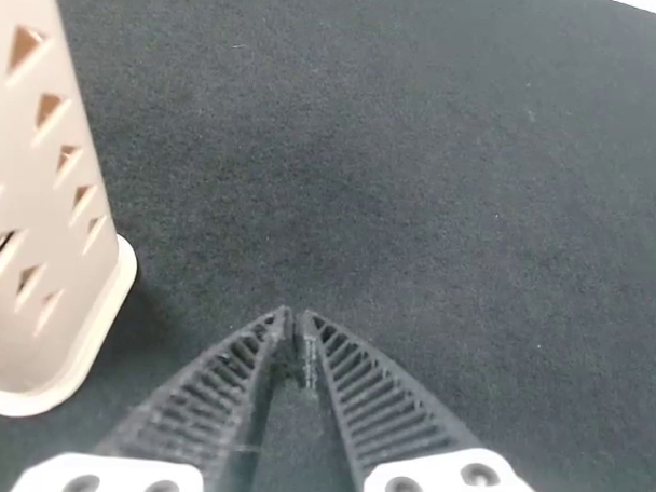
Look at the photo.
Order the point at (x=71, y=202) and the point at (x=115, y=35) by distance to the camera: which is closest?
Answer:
The point at (x=71, y=202).
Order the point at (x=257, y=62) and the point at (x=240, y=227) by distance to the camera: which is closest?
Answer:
The point at (x=240, y=227).
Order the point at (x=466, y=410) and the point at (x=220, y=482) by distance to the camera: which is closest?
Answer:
The point at (x=220, y=482).
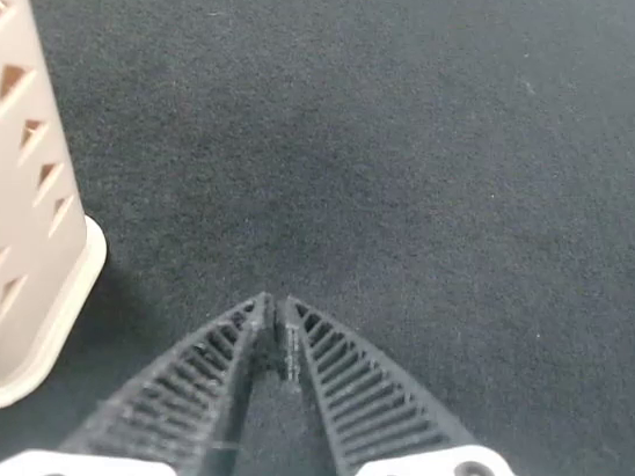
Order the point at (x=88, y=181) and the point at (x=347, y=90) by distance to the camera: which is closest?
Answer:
The point at (x=88, y=181).
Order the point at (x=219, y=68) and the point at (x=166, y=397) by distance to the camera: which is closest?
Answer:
The point at (x=166, y=397).
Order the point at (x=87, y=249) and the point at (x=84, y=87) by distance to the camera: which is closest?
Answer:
The point at (x=87, y=249).
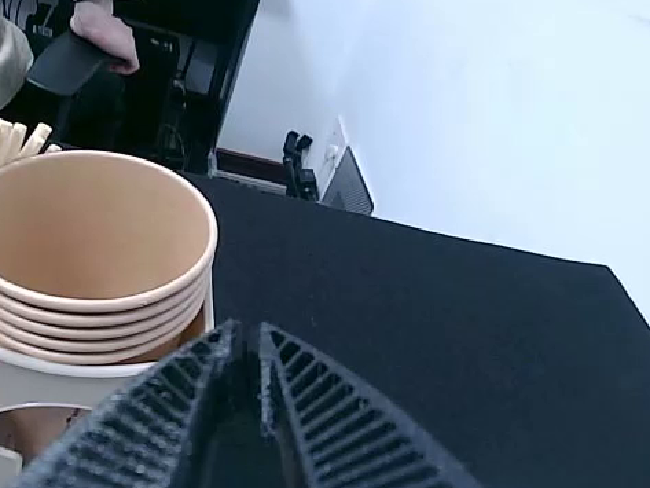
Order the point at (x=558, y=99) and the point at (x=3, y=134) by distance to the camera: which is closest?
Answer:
The point at (x=3, y=134).
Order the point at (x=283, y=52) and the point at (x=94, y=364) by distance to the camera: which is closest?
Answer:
The point at (x=94, y=364).
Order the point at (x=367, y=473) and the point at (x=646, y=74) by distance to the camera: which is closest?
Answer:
The point at (x=367, y=473).
